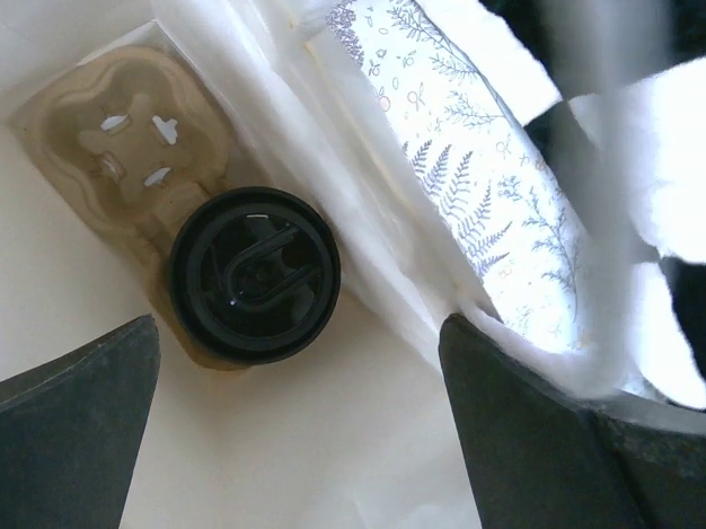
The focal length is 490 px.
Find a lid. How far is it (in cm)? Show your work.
Position in the image: (255, 257)
Opposite edges: (254, 187), (254, 363)
Span in pixels = 363 − 187 = 176 px
Actual span ≈ 9.4 cm
Distance = focal length × actual span / span in pixels = 490 × 9.4 / 176 = 26.2 cm
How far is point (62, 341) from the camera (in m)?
0.220
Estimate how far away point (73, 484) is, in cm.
9.5
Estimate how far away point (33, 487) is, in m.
0.080
